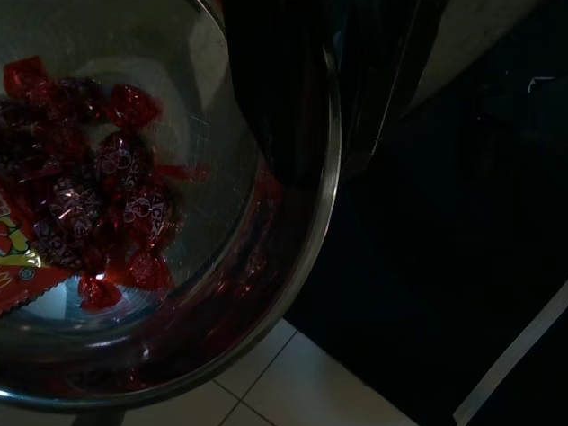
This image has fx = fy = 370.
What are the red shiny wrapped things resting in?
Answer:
A round container with a shiny rim.
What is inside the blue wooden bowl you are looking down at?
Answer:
The bowl is shiny metal, not blue wood; it holds wrapped sweets.
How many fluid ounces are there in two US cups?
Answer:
There are 16 US fluid ounces in two US cups.
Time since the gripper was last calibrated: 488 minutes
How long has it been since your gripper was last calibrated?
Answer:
488 minutes.
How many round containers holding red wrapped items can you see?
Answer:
You can see one.
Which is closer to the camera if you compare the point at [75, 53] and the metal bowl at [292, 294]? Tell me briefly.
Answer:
The metal bowl at [292, 294] is closer.
